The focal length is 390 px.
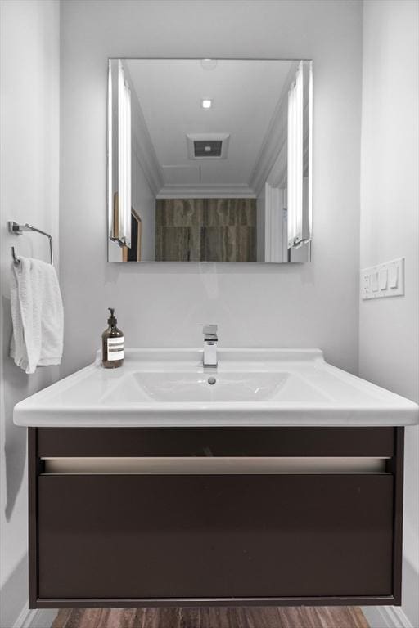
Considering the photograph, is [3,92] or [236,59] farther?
[236,59]

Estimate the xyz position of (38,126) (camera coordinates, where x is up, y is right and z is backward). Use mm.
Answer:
(613, -559, -1270)

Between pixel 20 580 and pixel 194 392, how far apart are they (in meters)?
0.75

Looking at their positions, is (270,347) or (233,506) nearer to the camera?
(233,506)

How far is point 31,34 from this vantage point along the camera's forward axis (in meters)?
1.21

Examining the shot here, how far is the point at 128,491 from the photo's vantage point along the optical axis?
793mm

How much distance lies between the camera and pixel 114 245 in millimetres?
1444

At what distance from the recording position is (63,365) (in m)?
1.45

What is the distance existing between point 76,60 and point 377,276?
1.33 meters

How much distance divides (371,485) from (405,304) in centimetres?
56

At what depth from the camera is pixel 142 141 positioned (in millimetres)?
1456

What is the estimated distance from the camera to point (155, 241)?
4.75ft

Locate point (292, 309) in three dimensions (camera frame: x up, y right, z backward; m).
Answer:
(0.02, 0.31, -1.47)

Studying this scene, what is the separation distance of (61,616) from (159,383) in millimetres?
867

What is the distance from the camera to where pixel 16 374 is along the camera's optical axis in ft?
3.72

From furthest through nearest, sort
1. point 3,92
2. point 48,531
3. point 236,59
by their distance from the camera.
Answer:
1. point 236,59
2. point 3,92
3. point 48,531

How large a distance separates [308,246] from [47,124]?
40.1 inches

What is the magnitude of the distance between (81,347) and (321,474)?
38.7 inches

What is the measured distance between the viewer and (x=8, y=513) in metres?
1.09

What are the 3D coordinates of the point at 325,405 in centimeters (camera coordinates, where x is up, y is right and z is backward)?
(-19, 24, -79)

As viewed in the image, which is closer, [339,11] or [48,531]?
[48,531]

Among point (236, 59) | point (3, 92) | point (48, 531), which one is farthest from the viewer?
point (236, 59)

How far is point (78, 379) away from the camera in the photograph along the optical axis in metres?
1.10
